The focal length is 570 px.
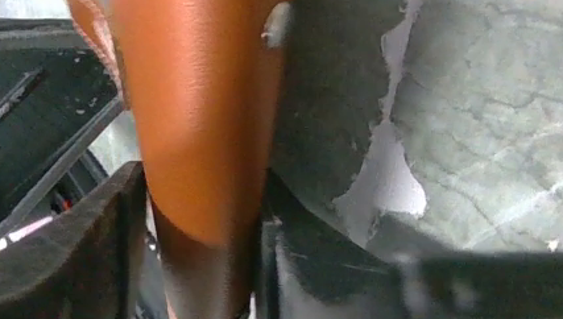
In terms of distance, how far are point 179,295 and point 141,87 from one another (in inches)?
2.36

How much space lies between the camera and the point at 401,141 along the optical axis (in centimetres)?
10.8

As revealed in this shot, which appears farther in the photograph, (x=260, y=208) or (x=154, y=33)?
(x=260, y=208)

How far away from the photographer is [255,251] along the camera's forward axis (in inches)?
5.04

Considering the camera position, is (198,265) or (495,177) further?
(198,265)

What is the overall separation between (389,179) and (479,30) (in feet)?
0.125

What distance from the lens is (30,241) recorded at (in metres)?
0.094

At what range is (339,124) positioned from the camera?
0.120 meters

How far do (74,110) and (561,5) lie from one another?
123 millimetres

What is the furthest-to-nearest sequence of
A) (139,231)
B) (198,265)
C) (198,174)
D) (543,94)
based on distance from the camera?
1. (139,231)
2. (198,265)
3. (198,174)
4. (543,94)

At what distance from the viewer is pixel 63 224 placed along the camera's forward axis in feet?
0.335

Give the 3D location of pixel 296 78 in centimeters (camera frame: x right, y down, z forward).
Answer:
(0.3, -1.8, 12.6)

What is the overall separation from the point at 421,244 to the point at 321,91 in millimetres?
36

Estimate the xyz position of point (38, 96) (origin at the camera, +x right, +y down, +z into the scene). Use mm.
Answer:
(-67, -17, 151)

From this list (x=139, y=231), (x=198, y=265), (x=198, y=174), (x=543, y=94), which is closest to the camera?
(x=543, y=94)

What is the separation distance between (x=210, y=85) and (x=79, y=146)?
8.0 cm

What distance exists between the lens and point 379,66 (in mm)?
104

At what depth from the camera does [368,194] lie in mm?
122

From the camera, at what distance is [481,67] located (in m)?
0.087

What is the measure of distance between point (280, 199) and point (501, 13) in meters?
0.055

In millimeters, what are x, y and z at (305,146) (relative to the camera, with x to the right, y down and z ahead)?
(5, -3, 133)

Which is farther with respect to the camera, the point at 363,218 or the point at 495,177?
the point at 363,218

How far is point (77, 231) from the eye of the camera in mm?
98
